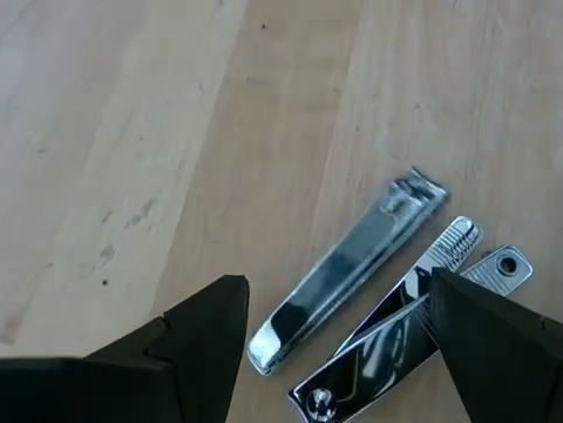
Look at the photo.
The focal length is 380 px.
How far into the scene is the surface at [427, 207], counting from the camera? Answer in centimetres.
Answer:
Approximately 12.1 cm.
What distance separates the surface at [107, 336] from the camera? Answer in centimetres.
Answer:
Its depth is about 13.6 cm.
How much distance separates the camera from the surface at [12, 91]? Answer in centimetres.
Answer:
Maybe 17.4 cm.
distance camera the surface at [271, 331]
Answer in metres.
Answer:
It's roughly 0.121 m from the lens.
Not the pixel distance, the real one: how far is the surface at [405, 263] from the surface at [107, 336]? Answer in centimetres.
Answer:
The distance is about 10.6 cm.
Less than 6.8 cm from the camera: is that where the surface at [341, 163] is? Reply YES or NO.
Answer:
NO
